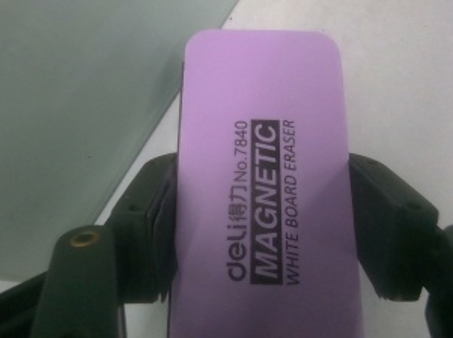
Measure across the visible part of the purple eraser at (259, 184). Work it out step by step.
Real size ≈ 4.3 cm
Endpoints: (178, 184), (348, 184)
Apparent size = 348 - 178 = 170 px
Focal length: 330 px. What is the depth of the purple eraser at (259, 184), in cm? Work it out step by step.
Distance = focal length × real size / apparent size = 330 × 4.3 / 170 = 8.3 cm
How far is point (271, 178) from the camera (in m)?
0.08
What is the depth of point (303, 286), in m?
0.08
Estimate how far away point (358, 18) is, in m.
0.15
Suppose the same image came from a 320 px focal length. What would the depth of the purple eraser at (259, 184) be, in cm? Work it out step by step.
Distance = focal length × real size / apparent size = 320 × 4.3 / 170 = 8.1 cm
